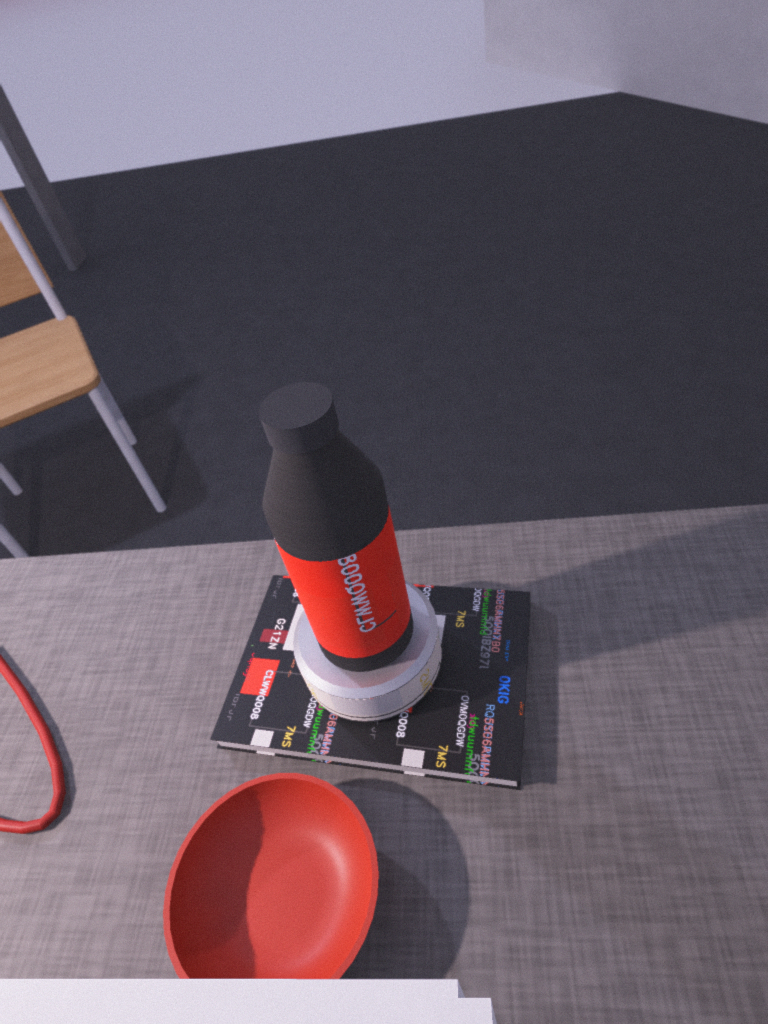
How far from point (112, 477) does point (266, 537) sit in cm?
63.0

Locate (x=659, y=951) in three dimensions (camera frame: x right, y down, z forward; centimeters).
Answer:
(12.3, 19.6, 28.9)

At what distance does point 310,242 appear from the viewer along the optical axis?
3024 mm

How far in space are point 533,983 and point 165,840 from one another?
0.657ft

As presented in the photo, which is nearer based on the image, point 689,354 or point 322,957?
point 322,957

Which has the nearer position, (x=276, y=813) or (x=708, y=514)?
(x=276, y=813)

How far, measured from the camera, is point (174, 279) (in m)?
2.974

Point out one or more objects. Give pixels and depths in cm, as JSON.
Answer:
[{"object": "bowl", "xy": [272, 884], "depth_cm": 32.8}, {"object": "bottle", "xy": [334, 531], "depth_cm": 27.4}]

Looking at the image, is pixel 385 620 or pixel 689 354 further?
pixel 689 354

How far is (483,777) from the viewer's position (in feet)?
1.135

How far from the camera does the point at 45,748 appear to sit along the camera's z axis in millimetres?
399

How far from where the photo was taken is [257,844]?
34.2cm

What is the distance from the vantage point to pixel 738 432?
1752 millimetres

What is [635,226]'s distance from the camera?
264.3 cm

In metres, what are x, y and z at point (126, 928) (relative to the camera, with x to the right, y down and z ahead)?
(-0.130, 0.211, 0.329)

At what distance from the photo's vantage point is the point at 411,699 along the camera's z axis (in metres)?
0.364

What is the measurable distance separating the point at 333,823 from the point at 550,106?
14.559ft

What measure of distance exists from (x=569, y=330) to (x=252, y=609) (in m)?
2.013
